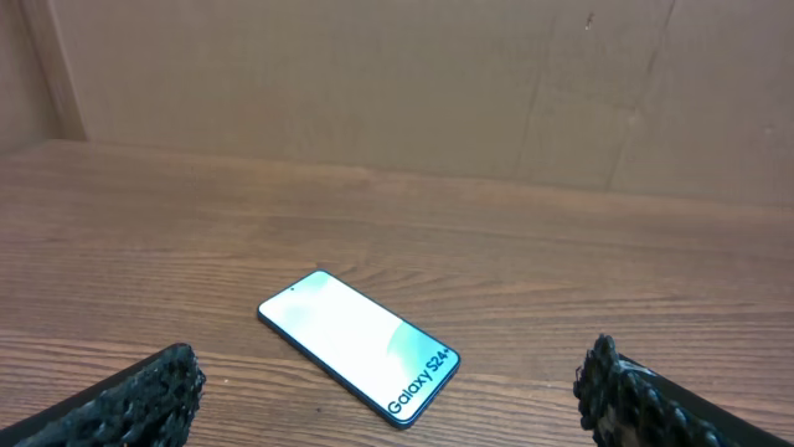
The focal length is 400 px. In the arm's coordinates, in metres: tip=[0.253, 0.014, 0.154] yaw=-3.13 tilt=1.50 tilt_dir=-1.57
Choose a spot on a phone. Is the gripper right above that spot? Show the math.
Phone: pixel (392, 365)
Going straight down, the gripper lands: below the image
Error right in the image: about 0.012 m
Error up in the image: about 0.134 m
Image right, in the arm's axes = (cos(yaw), sin(yaw)) = (cos(-3.13), sin(-3.13)) = (-1.000, -0.012)
Image up, in the arm's axes = (-sin(yaw), cos(yaw)) = (0.012, -1.000)
Move = error right * image right + error up * image up = 0.012 * (-1.000, -0.012) + 0.134 * (0.012, -1.000) = (-0.010, -0.134) m
Goal = tip + move = (0.253, 0.014) + (-0.010, -0.134) = (0.243, -0.120) m
Distance to move = sqrt((-0.010)^2 + (-0.134)^2) = 0.134 m
Lined up (within 0.02 m)? 0.134 >= 0.02, so no
